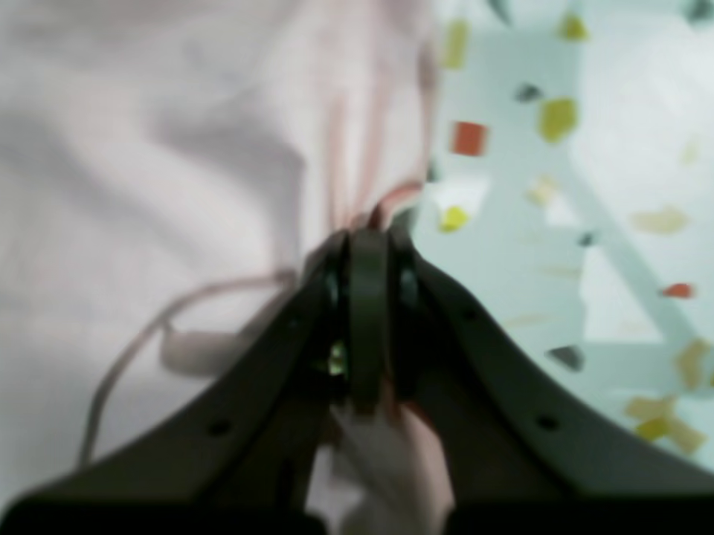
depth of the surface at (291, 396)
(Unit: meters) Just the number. 0.070
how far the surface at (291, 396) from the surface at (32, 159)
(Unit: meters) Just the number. 0.117
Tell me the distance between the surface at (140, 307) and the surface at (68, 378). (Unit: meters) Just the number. 0.033
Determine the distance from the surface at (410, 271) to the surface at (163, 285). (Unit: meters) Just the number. 0.078
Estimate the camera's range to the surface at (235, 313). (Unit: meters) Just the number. 0.126
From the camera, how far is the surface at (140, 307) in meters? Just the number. 0.128
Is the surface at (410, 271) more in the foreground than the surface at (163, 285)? Yep
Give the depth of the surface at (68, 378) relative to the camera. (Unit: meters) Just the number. 0.131
